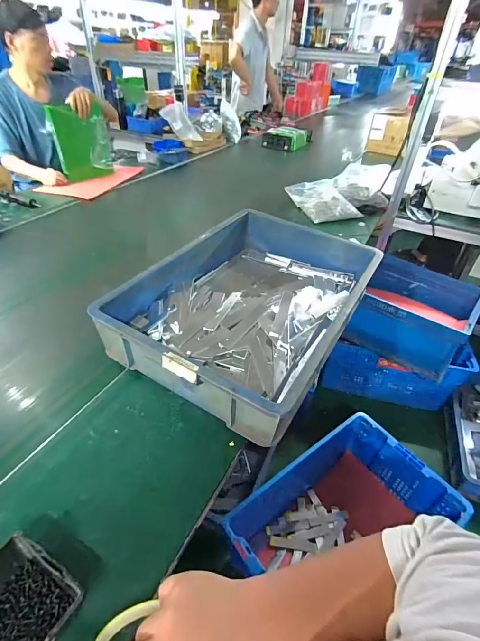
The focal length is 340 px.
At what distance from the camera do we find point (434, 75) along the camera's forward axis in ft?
3.769

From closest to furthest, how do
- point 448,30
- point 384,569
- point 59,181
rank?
point 384,569, point 448,30, point 59,181

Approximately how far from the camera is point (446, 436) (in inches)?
58.28

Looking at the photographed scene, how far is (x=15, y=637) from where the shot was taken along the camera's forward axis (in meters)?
0.375

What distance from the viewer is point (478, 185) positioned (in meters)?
1.332

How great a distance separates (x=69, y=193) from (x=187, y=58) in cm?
137.2

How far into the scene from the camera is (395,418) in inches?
62.71

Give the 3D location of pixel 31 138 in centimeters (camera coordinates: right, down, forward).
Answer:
(-104.0, -90.5, 167.3)

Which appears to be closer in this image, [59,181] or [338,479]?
[338,479]

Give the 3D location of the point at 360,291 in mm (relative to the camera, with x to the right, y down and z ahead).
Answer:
(274, -65, 762)

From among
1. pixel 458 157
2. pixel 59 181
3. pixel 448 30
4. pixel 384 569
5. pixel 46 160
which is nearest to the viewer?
pixel 384 569

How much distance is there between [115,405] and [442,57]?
1465mm

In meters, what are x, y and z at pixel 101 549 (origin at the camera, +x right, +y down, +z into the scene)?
(-0.190, 0.314, 0.461)

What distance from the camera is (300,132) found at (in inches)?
92.47

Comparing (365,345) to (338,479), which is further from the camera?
(365,345)

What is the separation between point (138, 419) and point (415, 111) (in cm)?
141.0

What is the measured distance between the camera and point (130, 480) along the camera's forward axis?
52.6cm

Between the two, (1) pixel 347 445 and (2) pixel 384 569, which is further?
(1) pixel 347 445

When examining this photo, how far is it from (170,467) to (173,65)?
263.8 centimetres

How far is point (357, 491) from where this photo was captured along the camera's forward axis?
1.194 metres

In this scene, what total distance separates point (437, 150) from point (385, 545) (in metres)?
1.543

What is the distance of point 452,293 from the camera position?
1.450 m

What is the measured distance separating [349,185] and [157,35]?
1736 millimetres
